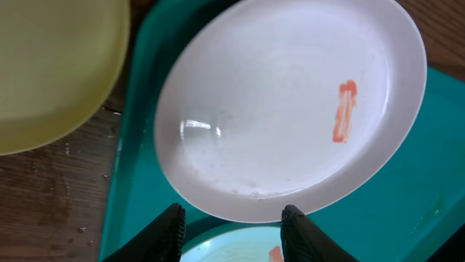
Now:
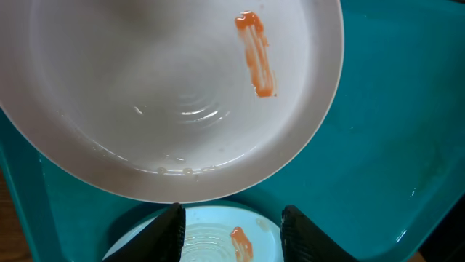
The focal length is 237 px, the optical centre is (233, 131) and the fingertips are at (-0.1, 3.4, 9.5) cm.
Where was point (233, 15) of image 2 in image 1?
[340, 81]
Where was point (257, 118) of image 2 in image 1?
[324, 157]
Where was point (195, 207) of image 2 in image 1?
[252, 227]
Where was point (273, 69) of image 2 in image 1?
[351, 123]
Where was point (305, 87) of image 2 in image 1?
[370, 140]
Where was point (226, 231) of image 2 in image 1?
[267, 248]
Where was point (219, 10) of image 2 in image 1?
[330, 74]
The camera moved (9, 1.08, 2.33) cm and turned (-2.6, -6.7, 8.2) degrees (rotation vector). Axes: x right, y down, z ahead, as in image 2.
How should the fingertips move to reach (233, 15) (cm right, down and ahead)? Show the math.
Match in image 1: (340, 81)
Lens distortion: small
Without the rotation = (340, 81) rotated by (2.6, 6.7, -8.2) degrees = (367, 48)
Shift in x = 367 - 233 = 134 px
Pixels from centre = 367 - 233 = 134 px
Depth = (focal length × move right - pixels from centre × move ahead) / shift = (237 × 9 - 134 × 2.33) / 134 = (2133 - 312.22) / 134 = 1820.78 / 134 = 13.6 cm
Right of the camera = (x - centre x) × depth / focal length = (233 - 233) × 13.6 / 237 = 0.0 cm
Down from the camera = (y - centre y) × depth / focal length = (15 - 131) × 13.6 / 237 = -6.7 cm
Offset = (right, down, depth) - fingertips = (0.0, -6.7, 13.6) - (-0.1, 3.4, 9.5) = (0.1, -10.1, 4.1) cm
Between the fingers? no
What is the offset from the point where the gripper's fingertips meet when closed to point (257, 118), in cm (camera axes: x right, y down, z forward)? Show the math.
Match in image 1: (324, 157)
Lens distortion: small
Without the rotation = (324, 157) rotated by (2.6, 6.7, -8.2) degrees = (359, 131)
Shift in x = 359 - 257 = 102 px
Pixels from centre = 359 - 233 = 126 px
Depth = (focal length × move right - pixels from centre × move ahead) / shift = (237 × 9 - 126 × 2.33) / 102 = (2133 - 293.58) / 102 = 1839.42 / 102 = 18.0 cm
Right of the camera = (x - centre x) × depth / focal length = (257 - 233) × 18.0 / 237 = 1.8 cm
Down from the camera = (y - centre y) × depth / focal length = (118 - 131) × 18.0 / 237 = -1.0 cm
Offset = (right, down, depth) - fingertips = (1.8, -1.0, 18.0) - (-0.1, 3.4, 9.5) = (1.9, -4.4, 8.5) cm
Between the fingers? no
